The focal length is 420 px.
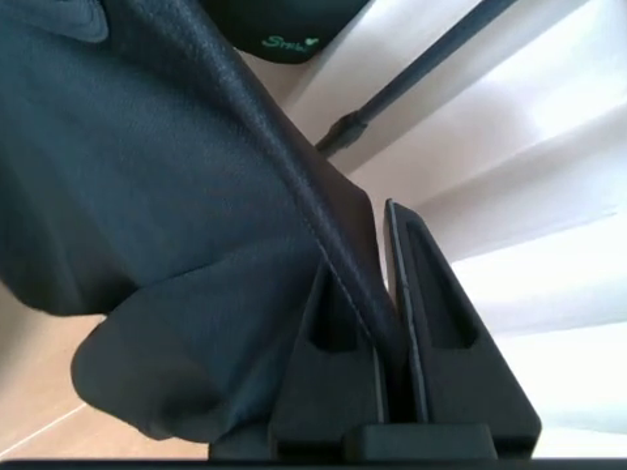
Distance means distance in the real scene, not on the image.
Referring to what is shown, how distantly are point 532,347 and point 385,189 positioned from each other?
14.78 inches

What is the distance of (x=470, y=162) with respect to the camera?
2.215 feet

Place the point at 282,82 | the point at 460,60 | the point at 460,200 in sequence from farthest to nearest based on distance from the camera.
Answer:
the point at 282,82, the point at 460,200, the point at 460,60

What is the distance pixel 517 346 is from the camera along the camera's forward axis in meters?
0.659

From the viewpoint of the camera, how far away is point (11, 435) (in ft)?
3.019

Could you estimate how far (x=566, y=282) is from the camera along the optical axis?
0.579 m

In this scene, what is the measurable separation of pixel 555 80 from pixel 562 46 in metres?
0.049

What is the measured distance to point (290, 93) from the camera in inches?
33.54

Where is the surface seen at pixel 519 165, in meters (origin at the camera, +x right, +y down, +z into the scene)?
(0.309, -0.105, 0.610)

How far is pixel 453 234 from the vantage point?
2.292 ft

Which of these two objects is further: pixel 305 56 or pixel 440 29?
pixel 305 56

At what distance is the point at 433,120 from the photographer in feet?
2.029

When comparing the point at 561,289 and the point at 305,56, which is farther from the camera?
the point at 305,56

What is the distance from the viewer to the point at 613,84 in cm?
48.3

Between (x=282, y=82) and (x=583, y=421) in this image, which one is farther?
(x=282, y=82)

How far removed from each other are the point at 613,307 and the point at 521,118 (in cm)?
28.6

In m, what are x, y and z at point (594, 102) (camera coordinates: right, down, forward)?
(0.357, -0.169, 0.505)

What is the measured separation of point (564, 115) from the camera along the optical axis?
0.539 m

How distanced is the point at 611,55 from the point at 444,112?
0.211 m

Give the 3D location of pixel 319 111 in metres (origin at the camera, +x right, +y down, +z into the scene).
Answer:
(0.012, -0.244, 0.834)

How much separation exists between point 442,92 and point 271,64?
1.160ft

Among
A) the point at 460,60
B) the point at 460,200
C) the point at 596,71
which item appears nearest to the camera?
the point at 596,71

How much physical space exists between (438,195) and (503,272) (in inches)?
7.48
